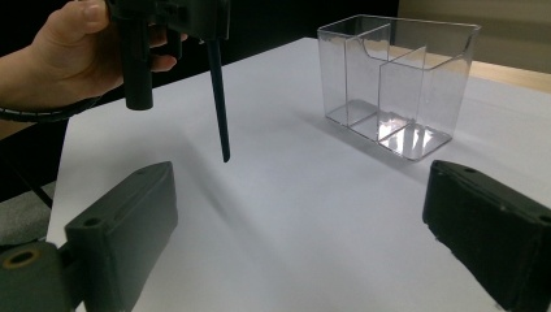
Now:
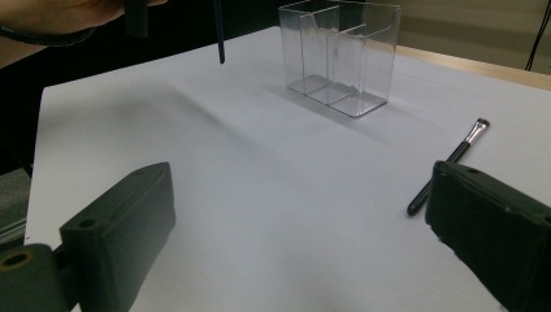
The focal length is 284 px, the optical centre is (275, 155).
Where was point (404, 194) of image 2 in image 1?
hidden
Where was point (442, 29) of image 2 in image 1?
[488, 28]
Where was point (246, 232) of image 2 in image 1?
out of view
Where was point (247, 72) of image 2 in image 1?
[279, 95]
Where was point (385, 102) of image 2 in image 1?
[449, 138]
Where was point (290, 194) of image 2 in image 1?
[340, 274]
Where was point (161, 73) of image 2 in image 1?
[187, 96]
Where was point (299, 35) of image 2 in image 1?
[343, 62]
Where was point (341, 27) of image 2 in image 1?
[392, 48]
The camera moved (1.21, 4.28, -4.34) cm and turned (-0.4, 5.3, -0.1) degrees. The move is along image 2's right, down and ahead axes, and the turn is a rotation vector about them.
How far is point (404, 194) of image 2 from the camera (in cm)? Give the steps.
Match in image 1: hidden, so can't triangulate
Depth by eye ≈ 21.0 cm
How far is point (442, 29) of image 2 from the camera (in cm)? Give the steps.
Match in image 1: (488, 28)
Lens distortion: small
With the camera's turn undone = (488, 28) rotated by (0.4, -5.3, 0.1) degrees = (450, 34)
Shift in x = 450 - 442 = 8 px, too small to triangulate
Depth by eye ≈ 134.2 cm
